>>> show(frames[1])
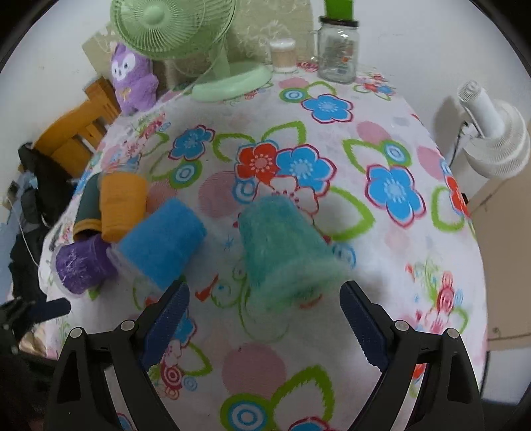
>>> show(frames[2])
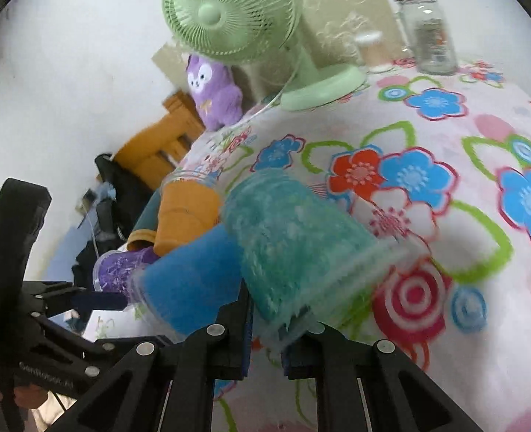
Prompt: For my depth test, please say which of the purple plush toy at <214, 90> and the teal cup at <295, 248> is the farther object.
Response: purple plush toy

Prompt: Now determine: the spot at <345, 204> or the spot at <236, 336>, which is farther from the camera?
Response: spot at <345, 204>

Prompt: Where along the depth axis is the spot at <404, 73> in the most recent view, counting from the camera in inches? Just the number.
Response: 10.6

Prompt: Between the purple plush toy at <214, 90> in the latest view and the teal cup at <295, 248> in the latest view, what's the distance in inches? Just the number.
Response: 19.0

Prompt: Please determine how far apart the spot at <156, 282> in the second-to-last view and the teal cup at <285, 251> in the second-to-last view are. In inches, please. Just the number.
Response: 4.2

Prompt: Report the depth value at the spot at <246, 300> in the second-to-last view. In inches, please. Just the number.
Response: 7.0

